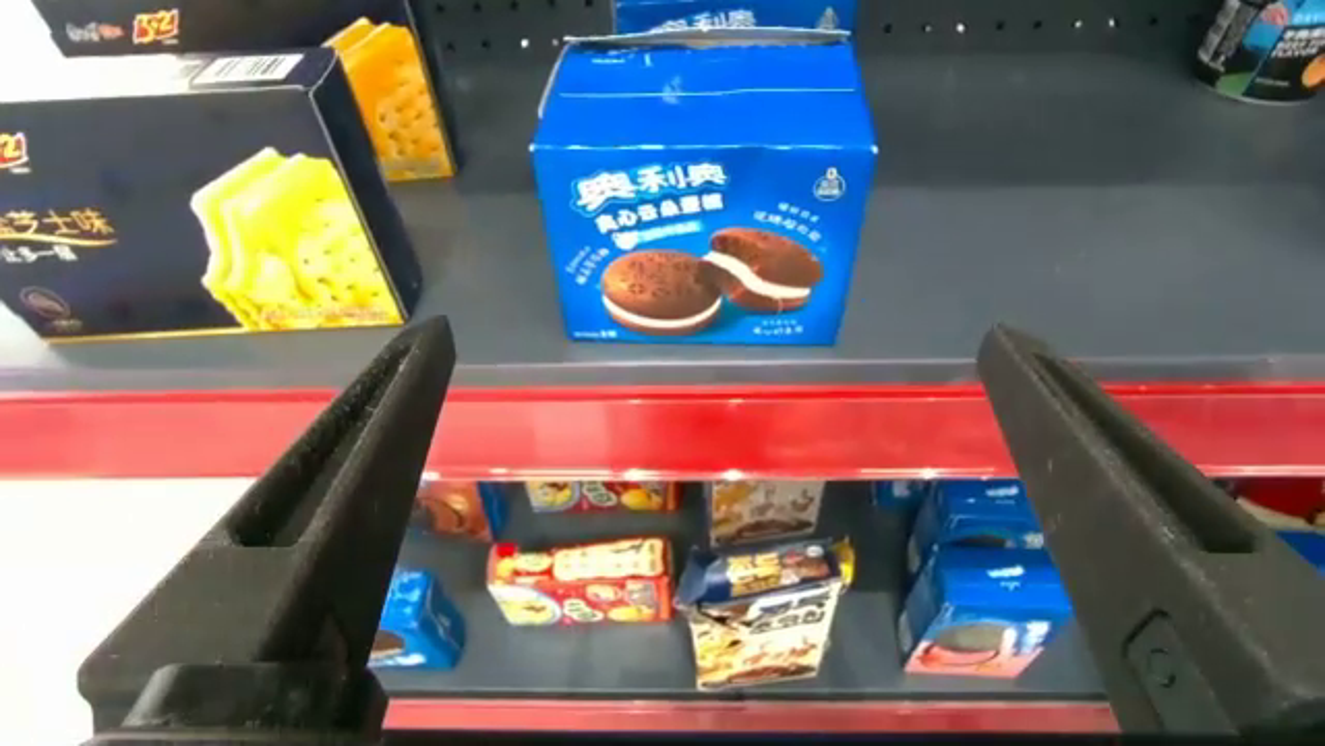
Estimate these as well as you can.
### narrower than 8 in, the blue cookie box at (700, 141)?
Yes

### i need the depth for the blue cookie box at (700, 141)
Use inches. Leave out the unit.
8.8

